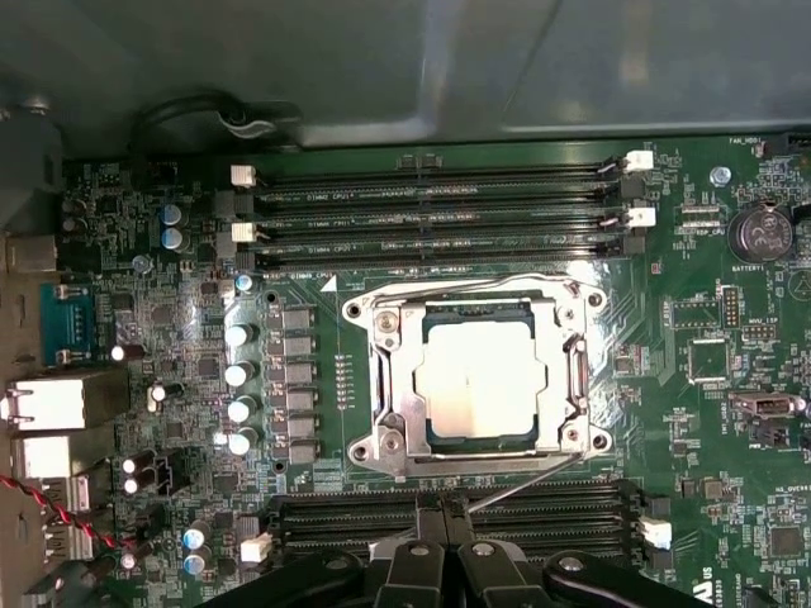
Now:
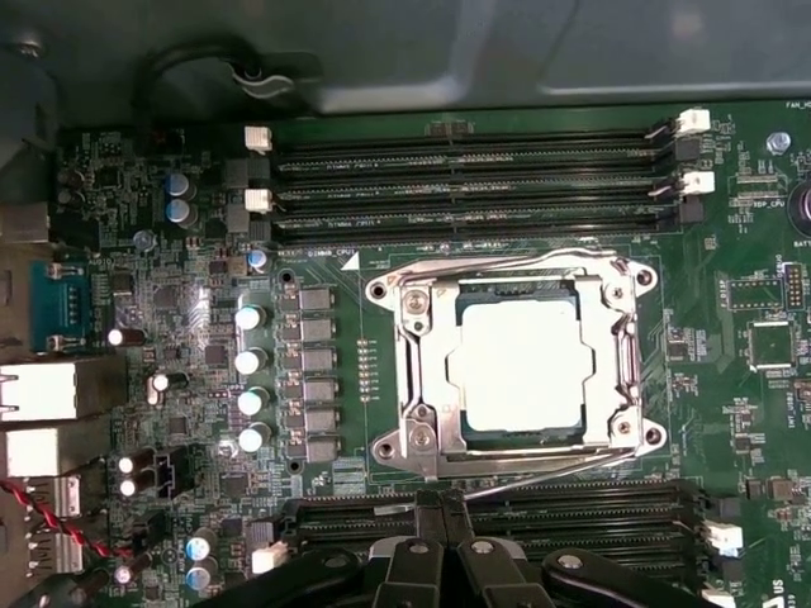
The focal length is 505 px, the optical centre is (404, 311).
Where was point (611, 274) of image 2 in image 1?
[564, 296]
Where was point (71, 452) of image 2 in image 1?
[80, 456]
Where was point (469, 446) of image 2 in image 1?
[434, 450]
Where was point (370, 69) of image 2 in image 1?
[344, 113]
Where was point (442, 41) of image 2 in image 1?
[407, 94]
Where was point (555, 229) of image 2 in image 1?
[514, 255]
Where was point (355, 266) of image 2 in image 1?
[333, 288]
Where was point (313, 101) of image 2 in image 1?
[295, 136]
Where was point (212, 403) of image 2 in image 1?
[205, 410]
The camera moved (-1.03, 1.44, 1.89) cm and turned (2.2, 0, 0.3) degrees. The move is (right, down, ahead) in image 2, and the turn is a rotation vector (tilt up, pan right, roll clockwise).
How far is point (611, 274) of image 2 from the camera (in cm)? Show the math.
Match in image 1: (564, 296)
Lens distortion: small
Without the rotation = (564, 296) rotated by (-2.2, 0, -0.3) degrees = (564, 315)
Parallax in x = 564 − 611 = -47 px
Pixels from centre = 564 − 404 = 160 px
Depth = (focal length × move right − pixels from centre × move ahead) / parallax = (505 × (-1.03) − 160 × 1.89) / (-47) = (-520.15 − 302.4) / (-47) = -822.55 / (-47) = 17.5 cm
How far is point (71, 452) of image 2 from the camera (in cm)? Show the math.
Match in image 1: (80, 456)
Lens distortion: small
Without the rotation = (80, 456) rotated by (-2.2, 0, -0.3) degrees = (77, 479)
Parallax in y = 479 − 452 = 27 px
Pixels from centre = 479 − 311 = 168 px
Depth = (focal length × move down − pixels from centre × move ahead) / parallax = (505 × 1.44 − 168 × 1.89) / 27 = (727.2 − 317.52) / 27 = 409.68 / 27 = 15.2 cm
